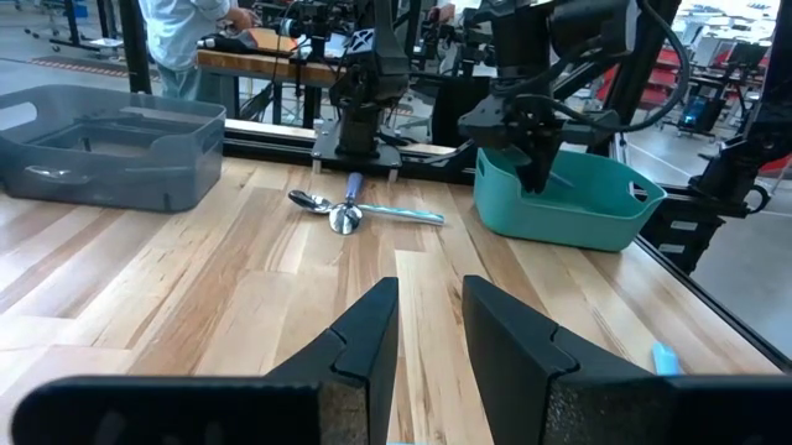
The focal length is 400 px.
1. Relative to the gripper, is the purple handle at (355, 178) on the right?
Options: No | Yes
No
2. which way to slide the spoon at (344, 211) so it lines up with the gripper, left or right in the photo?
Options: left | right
right
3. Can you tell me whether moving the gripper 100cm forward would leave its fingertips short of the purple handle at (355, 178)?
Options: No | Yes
No
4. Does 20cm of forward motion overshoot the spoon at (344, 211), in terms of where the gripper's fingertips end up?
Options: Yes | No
No
